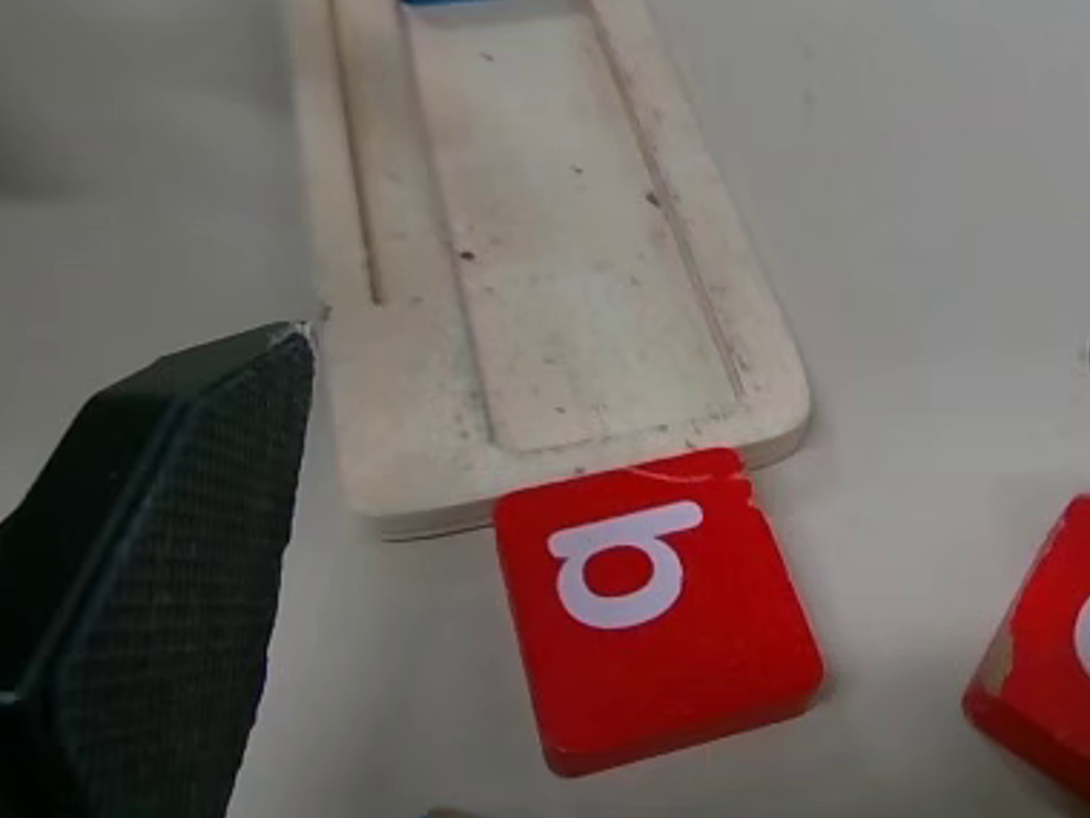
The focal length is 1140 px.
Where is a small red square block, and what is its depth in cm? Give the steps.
Position in the image: (664, 641)
Opposite edges: (628, 472), (691, 743)
Size in pixels = √((691 - 628)² + (743 - 472)²) = 278 px
Physical size ≈ 3.0 cm
Depth = focal length · physical size / size in pixels = 1140 · 3.0 / 278 = 12.3 cm
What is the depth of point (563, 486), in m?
0.131
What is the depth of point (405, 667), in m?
0.119
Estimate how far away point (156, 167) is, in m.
0.169
